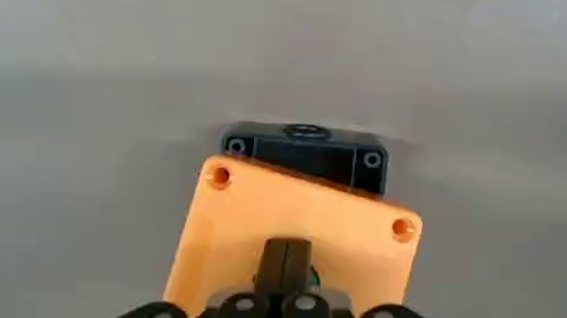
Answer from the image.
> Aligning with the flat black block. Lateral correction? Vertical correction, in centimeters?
right 0.3, up 2.7
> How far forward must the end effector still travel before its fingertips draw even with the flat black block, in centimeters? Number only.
4.7
